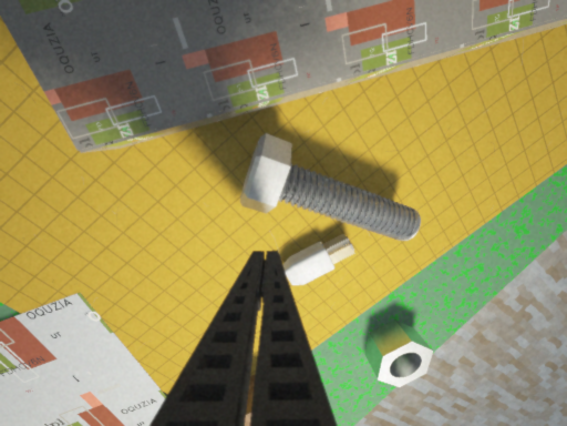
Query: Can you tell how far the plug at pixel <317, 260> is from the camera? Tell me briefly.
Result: Depth: 132 millimeters.
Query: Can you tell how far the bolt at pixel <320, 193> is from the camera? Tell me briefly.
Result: Depth: 106 millimeters.
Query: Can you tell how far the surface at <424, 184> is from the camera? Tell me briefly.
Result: Depth: 140 millimeters.
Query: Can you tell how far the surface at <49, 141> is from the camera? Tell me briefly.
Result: Depth: 105 millimeters.
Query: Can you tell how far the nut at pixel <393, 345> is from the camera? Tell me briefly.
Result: Depth: 159 millimeters.
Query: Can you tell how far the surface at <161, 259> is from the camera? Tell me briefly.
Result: Depth: 131 millimeters.
